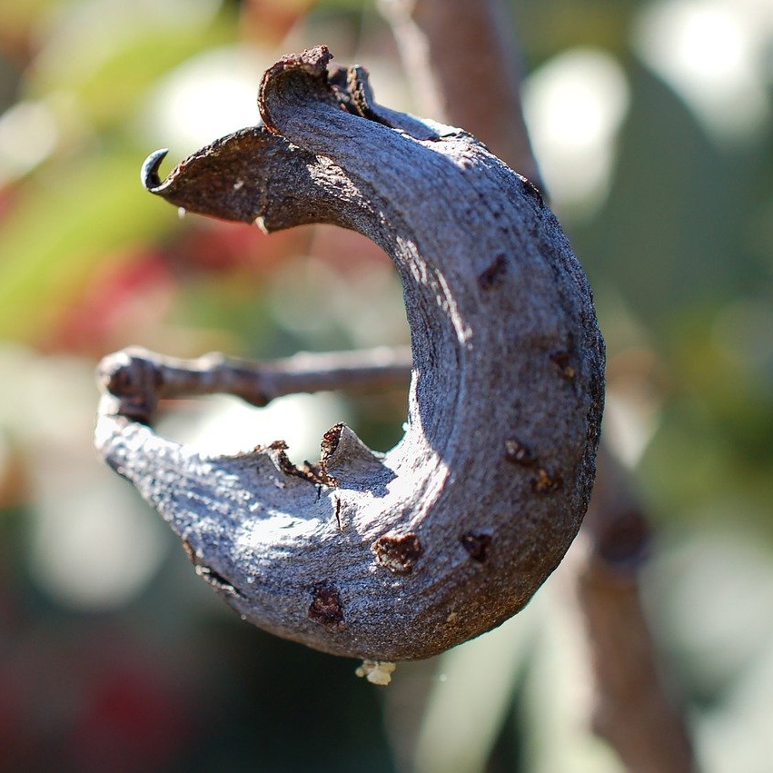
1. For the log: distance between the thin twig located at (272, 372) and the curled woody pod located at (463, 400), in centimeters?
Straight line: 4.6 cm.
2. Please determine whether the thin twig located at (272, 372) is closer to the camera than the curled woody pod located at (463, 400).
No
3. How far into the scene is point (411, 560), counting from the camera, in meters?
Its depth is about 0.118 m.
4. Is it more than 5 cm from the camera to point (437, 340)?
Yes
